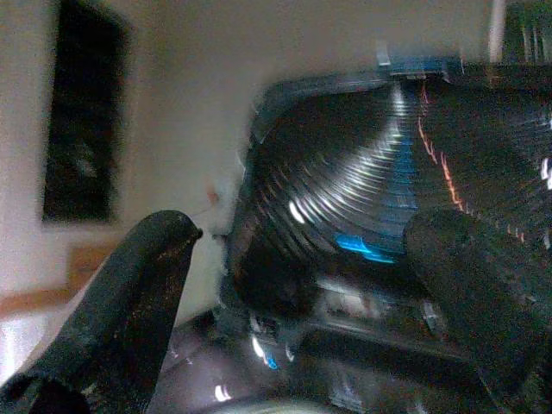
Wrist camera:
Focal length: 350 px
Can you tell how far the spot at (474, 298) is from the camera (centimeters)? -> 7.2 cm
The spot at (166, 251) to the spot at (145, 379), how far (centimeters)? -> 2.7 cm
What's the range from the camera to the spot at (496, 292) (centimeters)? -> 6.7 cm
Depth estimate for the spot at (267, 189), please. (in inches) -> 20.4 in
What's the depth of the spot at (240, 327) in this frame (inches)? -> 18.8 in
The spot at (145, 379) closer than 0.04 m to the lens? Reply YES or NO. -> NO
